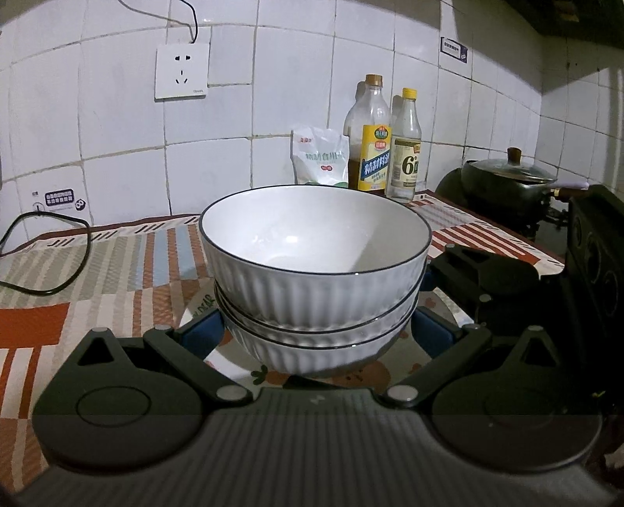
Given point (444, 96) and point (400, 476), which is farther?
point (444, 96)

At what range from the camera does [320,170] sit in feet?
1.727

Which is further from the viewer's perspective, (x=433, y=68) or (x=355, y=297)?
(x=433, y=68)

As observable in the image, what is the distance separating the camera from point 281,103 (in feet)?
1.557

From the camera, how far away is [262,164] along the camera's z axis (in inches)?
20.07

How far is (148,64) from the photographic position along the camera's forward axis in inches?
13.42

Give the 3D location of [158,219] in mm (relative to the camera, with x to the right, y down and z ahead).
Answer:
(-268, -36, 449)

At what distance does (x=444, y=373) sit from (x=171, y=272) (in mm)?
327

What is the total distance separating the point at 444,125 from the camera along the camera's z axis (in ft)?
2.191

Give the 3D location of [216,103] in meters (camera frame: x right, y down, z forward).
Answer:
(-0.163, -0.226, 0.425)

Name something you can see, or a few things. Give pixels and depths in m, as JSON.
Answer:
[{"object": "patterned plate", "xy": [420, 373], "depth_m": 0.068}]

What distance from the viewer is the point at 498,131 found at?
2.584 feet

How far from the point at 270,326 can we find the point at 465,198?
2.214ft

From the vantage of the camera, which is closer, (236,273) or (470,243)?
(236,273)

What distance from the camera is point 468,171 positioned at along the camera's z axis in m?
0.633

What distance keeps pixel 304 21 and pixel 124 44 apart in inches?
12.41

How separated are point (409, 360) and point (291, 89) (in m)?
0.466

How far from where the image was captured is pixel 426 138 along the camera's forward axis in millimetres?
658
